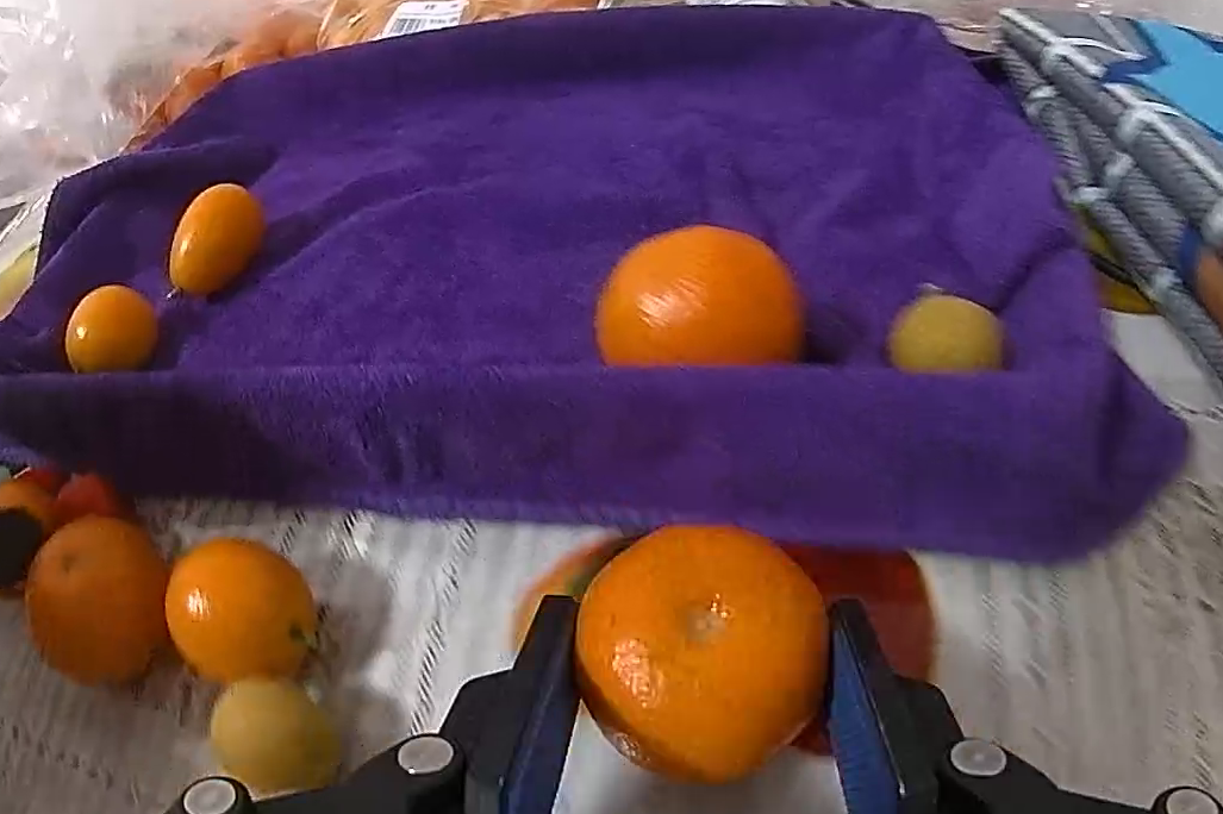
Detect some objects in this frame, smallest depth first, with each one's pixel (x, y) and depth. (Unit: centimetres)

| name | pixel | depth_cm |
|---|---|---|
| small yellow-green fruit | [266, 733] | 10.8 |
| small yellow-green fruit | [938, 331] | 15.1 |

